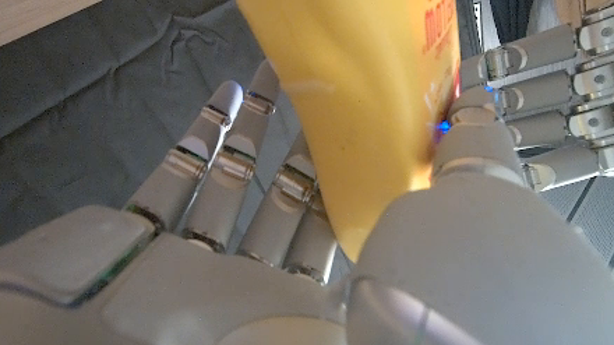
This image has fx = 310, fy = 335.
Input: depth from camera for the spot at (x=306, y=175)
Roughly is fine.
Output: From where the picture was taken, the spot at (x=306, y=175) is about 12 centimeters away.
Input: For this image, determine the depth of the spot at (x=525, y=17). Roughly is fine.
Output: In this image, the depth of the spot at (x=525, y=17) is roughly 160 centimeters.
Input: the depth at the spot at (x=91, y=189)? Roughly is fine.
Output: The spot at (x=91, y=189) appears at a camera distance of 44 centimeters.
